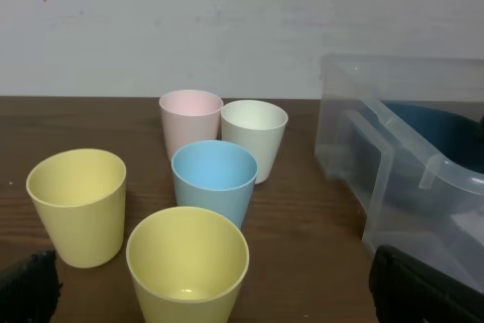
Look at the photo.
**Question:** If someone said the camera shows the yellow cup @ (77,180) on the gripper's left, would you disagree or agree?
**Answer:** agree

**Question:** Which image direction, right or left, takes a centred tool toward the yellow cup @ (77,180)?
**Answer:** left

